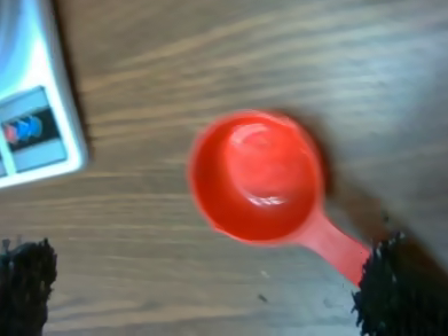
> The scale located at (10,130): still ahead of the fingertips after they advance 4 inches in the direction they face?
yes
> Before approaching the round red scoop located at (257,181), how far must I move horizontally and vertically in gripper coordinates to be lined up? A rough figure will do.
To line the gripper up with the round red scoop located at (257,181) in its own frame, it should move 2 centimetres to the right and 3 centimetres down.
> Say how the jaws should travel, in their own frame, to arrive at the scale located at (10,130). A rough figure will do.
Using the gripper's own axes, the move from the fingertips to the scale located at (10,130) is 15 centimetres to the left, 5 centimetres down and 18 centimetres forward.
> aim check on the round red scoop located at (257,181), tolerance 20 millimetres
no
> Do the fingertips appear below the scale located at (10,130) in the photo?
Yes.
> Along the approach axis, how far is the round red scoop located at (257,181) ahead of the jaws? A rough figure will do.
The round red scoop located at (257,181) is 9 centimetres ahead.
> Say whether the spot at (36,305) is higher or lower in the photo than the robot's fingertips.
In the photo, the spot at (36,305) appears lower than the robot's fingertips.
